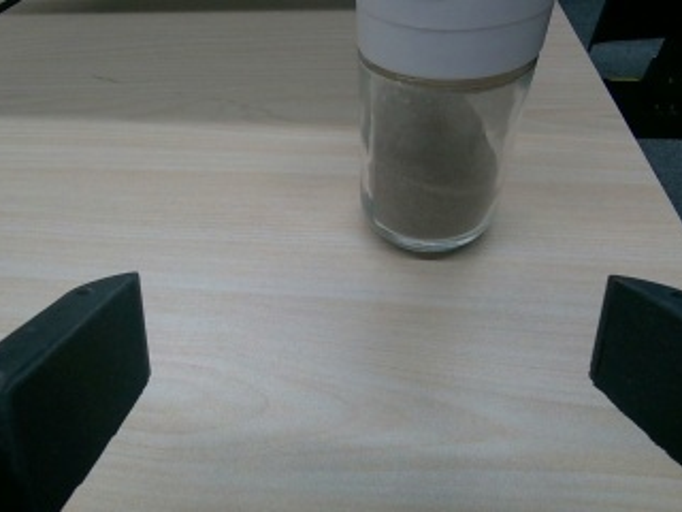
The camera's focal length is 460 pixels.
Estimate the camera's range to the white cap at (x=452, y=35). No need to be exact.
12 cm.

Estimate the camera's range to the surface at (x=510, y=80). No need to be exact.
13 cm.

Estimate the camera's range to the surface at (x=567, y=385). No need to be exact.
14 cm.

